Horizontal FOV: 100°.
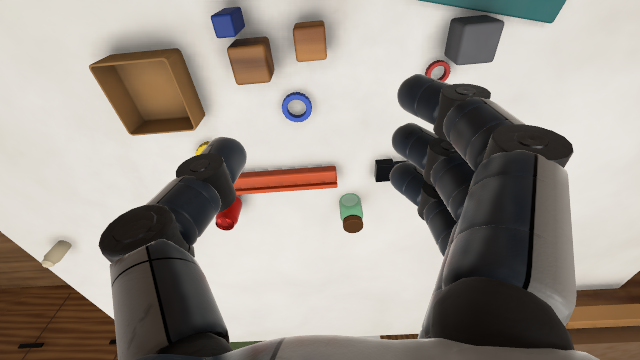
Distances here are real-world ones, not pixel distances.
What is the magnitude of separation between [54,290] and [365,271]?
9.620 ft

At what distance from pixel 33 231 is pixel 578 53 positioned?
53.49 inches

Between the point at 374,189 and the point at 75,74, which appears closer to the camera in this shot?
the point at 75,74

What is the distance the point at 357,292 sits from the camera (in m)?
1.01

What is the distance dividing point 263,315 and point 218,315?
47.06 inches

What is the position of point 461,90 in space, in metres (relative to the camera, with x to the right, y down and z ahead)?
(0.050, -0.032, 0.096)

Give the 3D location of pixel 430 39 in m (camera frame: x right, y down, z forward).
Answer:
(0.189, -0.241, 0.465)

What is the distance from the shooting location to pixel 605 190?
0.69m

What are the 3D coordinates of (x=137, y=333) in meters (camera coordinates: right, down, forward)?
(-0.041, 0.034, 0.061)

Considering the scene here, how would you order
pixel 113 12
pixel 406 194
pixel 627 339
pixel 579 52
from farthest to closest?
pixel 627 339, pixel 579 52, pixel 113 12, pixel 406 194

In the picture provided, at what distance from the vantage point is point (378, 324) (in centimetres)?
119.2

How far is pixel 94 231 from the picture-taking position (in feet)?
2.55

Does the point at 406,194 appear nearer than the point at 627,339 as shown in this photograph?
Yes

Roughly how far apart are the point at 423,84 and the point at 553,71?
579mm

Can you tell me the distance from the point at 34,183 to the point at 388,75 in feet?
2.82

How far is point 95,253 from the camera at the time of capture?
2.763 ft

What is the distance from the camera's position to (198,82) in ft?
1.67

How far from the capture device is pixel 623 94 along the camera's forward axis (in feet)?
1.74

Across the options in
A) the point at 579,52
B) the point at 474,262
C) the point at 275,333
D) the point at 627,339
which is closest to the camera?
the point at 474,262

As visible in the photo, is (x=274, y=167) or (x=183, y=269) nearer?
(x=183, y=269)

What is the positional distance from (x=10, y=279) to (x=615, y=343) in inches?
154.23

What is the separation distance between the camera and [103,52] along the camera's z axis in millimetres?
473

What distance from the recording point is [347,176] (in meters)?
0.66
